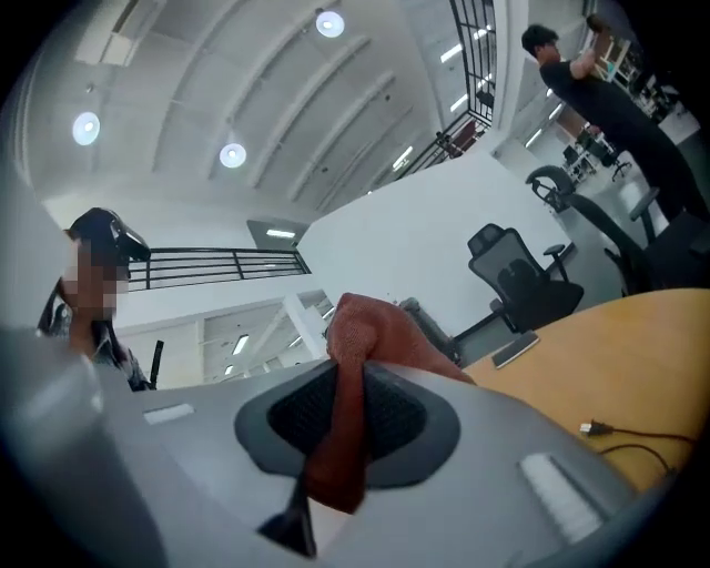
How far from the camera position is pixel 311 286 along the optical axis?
3.338 m

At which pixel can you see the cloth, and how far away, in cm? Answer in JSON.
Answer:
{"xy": [355, 378], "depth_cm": 10.0}

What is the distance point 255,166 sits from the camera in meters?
3.233

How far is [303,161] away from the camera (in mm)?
3752

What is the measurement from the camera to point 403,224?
94.50 inches

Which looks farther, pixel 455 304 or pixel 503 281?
pixel 455 304

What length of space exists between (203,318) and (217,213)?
2709 millimetres

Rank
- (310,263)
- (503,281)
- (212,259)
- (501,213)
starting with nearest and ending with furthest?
(503,281) → (501,213) → (212,259) → (310,263)

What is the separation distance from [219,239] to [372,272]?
10.227 feet

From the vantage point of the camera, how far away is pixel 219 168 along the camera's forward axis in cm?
276.2

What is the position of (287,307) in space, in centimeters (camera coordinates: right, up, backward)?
(-114.2, -49.1, -281.2)

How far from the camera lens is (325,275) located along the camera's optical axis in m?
3.300

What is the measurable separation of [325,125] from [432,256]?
403.9cm

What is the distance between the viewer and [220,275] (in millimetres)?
2413

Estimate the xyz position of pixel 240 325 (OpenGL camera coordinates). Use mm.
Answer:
(-2196, -892, -2851)

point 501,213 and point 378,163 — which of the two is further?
point 378,163

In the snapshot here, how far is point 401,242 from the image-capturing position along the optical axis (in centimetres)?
243.0

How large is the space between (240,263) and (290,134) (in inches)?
123.52
